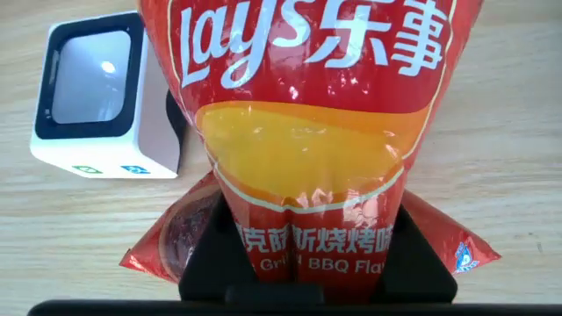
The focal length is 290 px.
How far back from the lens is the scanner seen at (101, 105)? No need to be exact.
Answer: roughly 7 in
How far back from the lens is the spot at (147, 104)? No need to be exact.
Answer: roughly 7 in
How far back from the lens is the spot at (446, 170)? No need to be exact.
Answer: roughly 7 in
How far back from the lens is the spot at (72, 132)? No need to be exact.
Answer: roughly 7 in
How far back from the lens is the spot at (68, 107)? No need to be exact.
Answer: roughly 8 in
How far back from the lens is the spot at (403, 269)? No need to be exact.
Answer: roughly 3 in
